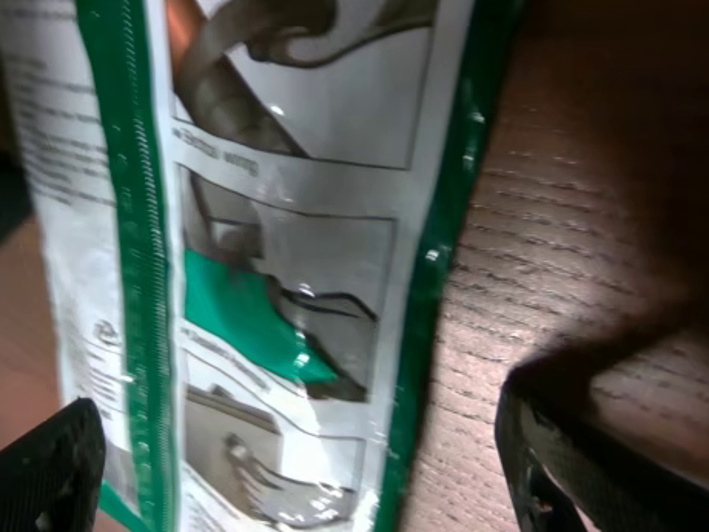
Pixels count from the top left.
Estimate the vertical offset, in the gripper's frame, from the end-effector axis to the packet at column 253, row 175. Reply in plain English. Answer: Just 4.3 centimetres up.
how far is the packet at column 253, row 175 off the gripper centerline, left or right? Reply in plain English. Answer: 0.7 centimetres left or so.
Camera distance of the packet at column 253, row 175? Reply in plain English. Answer: The packet at column 253, row 175 sits about 10.4 centimetres away.
